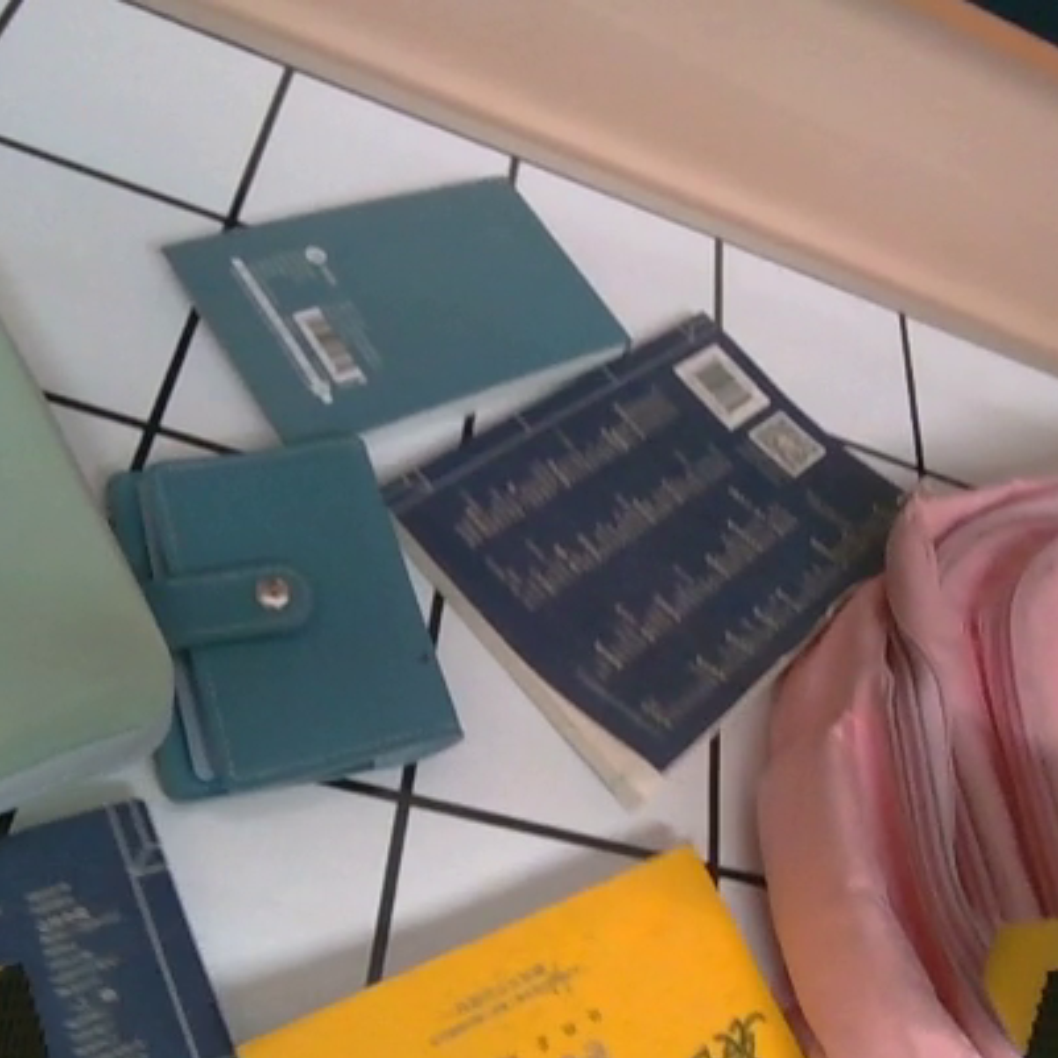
what is distance of the teal wallet located at column 288, row 621 to the camera
Write "not visible" for anything that's not in the picture.
Answer: Approx. 11.5 inches
Give a pixel on a navy book, and its distance along the optical axis in inches. Write "not visible" for anything that's not in the picture.
Answer: column 671, row 542, 14.5 inches
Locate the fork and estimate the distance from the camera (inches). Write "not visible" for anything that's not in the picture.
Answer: not visible
Can you tell how far the teal notebook located at column 394, row 302 is from the camera? Write "not visible" for anything that's not in the picture.
Answer: Approx. 14.7 inches
